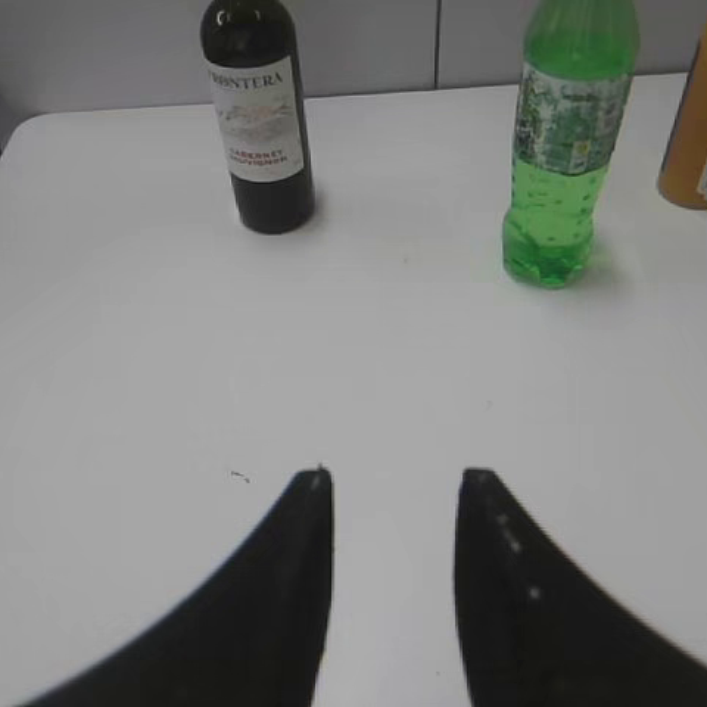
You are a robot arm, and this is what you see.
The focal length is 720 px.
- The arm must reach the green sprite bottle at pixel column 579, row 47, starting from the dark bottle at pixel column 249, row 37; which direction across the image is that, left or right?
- right
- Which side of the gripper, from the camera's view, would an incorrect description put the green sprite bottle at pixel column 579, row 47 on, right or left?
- left
